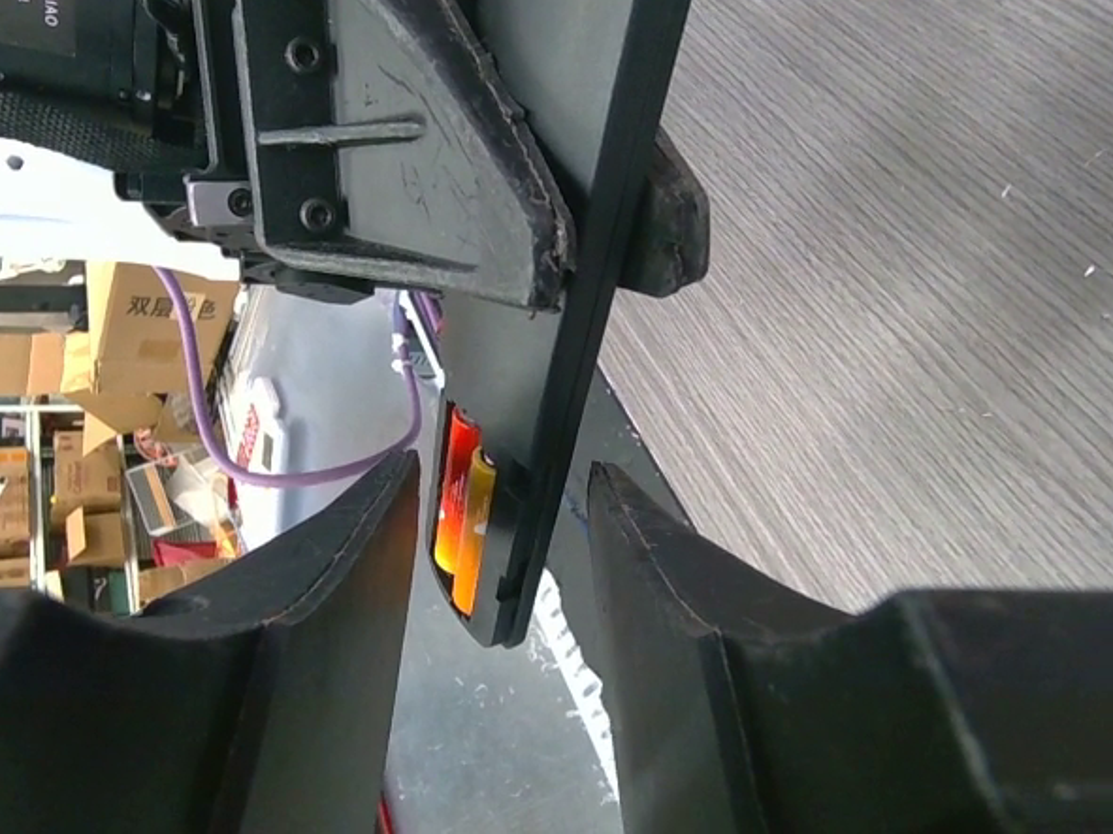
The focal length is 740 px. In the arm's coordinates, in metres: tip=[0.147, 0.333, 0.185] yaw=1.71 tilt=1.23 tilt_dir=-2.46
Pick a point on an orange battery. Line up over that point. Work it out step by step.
Orange battery: at (481, 481)
Going straight down, the gripper lands at: (501, 470)
Gap right in the image: about 0.008 m (measured parallel to the ground, though from here the point appears left of the landing spot)
Gap up in the image: about -0.001 m
Image right, in the arm's axes = (cos(yaw), sin(yaw)) = (cos(1.71), sin(1.71)) = (-0.139, 0.990)
Image up, in the arm's axes = (-sin(yaw), cos(yaw)) = (-0.990, -0.139)
Move = gap right * image right + gap up * image up = 0.008 * (-0.139, 0.990) + (-0.001) * (-0.990, -0.139) = (0.000, 0.008) m
Goal = tip + move = (0.147, 0.333) + (0.000, 0.008) = (0.147, 0.341) m
Distance to move = sqrt(0.000^2 + 0.008^2) = 0.008 m
Lined up to begin with (within 0.02 m)? 0.008 < 0.02, so yes
